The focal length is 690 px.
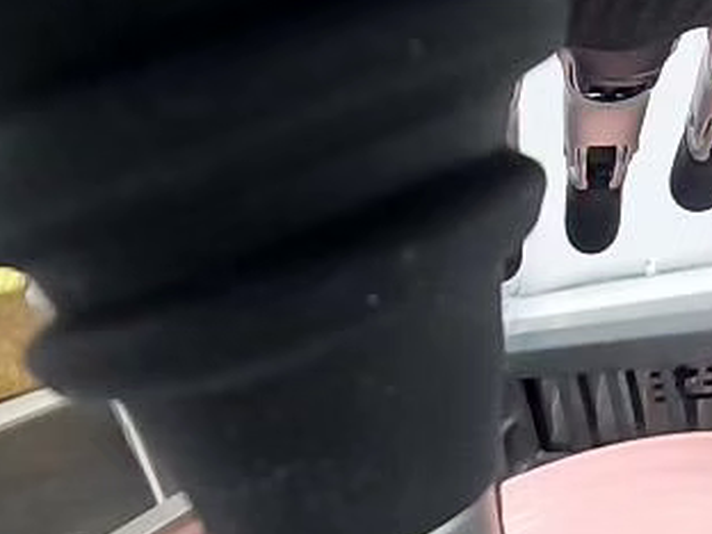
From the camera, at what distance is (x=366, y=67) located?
50 millimetres

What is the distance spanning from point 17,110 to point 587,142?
0.524ft

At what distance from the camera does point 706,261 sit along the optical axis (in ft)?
1.441

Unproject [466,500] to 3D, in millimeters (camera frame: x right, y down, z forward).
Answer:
(10, 22, 61)

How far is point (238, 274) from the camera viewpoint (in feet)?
0.167

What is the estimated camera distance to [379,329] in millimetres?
53

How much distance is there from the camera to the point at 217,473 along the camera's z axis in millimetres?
57

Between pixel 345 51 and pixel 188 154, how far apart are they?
1.2 centimetres

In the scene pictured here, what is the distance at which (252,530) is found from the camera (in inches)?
2.31

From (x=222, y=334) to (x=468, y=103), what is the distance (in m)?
0.026

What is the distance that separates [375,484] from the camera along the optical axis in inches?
2.22

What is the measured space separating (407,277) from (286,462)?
0.018 metres

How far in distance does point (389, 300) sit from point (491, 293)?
0.012 metres

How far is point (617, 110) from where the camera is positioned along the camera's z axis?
15.7 cm

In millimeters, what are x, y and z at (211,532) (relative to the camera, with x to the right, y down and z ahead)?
(-13, 25, 63)

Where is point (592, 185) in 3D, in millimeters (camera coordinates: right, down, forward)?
(81, -28, 236)

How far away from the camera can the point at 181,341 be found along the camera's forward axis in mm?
51
